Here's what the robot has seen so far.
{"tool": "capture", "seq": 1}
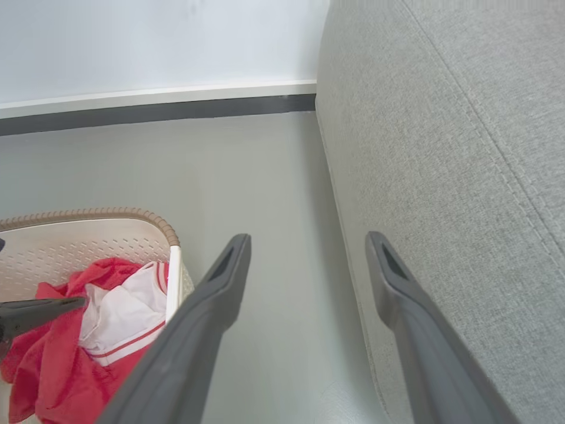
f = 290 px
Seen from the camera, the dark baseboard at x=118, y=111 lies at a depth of 584 mm.
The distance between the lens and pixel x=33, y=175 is 585 mm.
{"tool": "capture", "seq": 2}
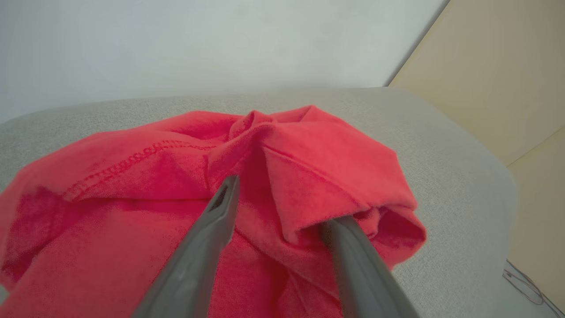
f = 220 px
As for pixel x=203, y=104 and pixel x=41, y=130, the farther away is pixel x=203, y=104.
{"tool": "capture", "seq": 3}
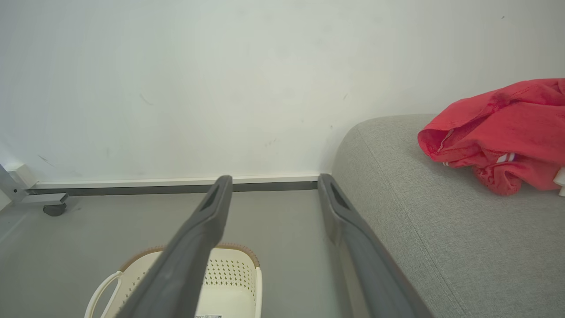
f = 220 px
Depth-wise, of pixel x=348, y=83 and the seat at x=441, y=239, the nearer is the seat at x=441, y=239.
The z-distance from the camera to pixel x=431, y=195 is 296 mm.
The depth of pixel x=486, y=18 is 492 mm.
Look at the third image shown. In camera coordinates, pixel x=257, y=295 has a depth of 350 mm.
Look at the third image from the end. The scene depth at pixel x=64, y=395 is 309 mm.
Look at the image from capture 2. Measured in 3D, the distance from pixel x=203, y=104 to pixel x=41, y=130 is 149 mm.
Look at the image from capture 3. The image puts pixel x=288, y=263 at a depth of 552 mm.
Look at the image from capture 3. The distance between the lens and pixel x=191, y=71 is 561 mm.
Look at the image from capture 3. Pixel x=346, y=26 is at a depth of 509 mm.
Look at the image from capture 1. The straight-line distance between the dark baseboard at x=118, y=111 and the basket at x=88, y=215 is 327 mm.
